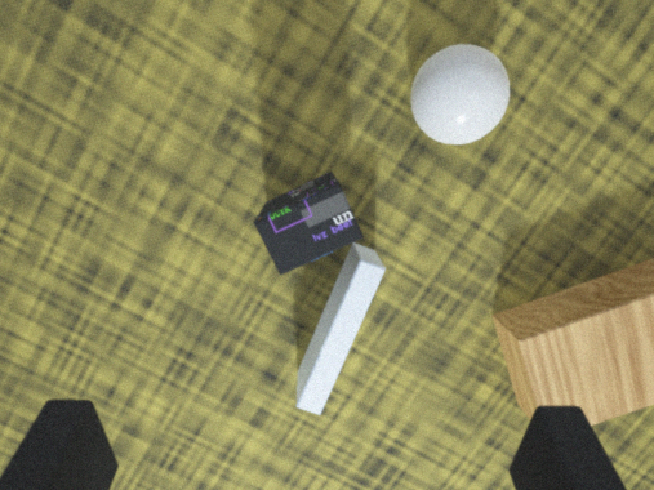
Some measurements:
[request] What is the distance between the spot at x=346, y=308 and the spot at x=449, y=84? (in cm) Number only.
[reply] 11
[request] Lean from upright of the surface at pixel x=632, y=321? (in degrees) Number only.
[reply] 90
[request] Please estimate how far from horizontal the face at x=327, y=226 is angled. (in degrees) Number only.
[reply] 0
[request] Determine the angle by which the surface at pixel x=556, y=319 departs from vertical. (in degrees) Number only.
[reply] 1
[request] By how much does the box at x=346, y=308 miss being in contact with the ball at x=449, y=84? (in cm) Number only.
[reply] 6
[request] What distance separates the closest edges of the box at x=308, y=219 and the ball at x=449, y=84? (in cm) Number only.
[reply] 5
